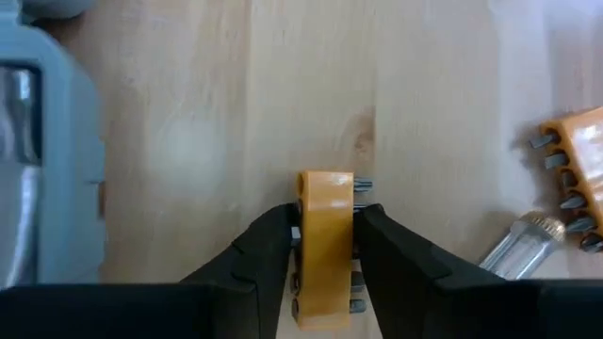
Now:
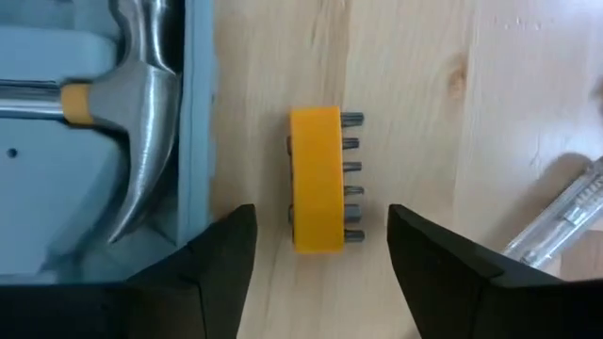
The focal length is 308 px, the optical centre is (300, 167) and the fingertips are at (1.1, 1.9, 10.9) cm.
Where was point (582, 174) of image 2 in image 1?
[508, 233]
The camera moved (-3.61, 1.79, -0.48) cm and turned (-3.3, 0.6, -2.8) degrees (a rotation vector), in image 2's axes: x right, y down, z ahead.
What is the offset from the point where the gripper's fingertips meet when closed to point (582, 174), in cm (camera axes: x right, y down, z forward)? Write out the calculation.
Same point in image 1: (508, 233)
Lens distortion: small
With the camera's turn undone = (508, 233) rotated by (3.3, -0.6, 2.8) degrees = (498, 224)
Disparity in x = 498 - 582 = -84 px
Pixels from centre = 498 - 300 = 198 px
Depth = (focal length * move right - pixels from centre * move ahead) / disparity = (308 * (-3.61) - 198 * (-0.48)) / (-84) = (-1111.88 - (-95.04)) / (-84) = -1016.84 / (-84) = 12.1 cm
Right of the camera ≈ 11.3 cm
Down from the camera ≈ 0.3 cm
Offset = (right, down, depth) - fingertips = (11.3, 0.3, 12.1) - (1.1, 1.9, 10.9) = (10.2, -1.6, 1.2) cm
Is that point where the fingertips would close? no
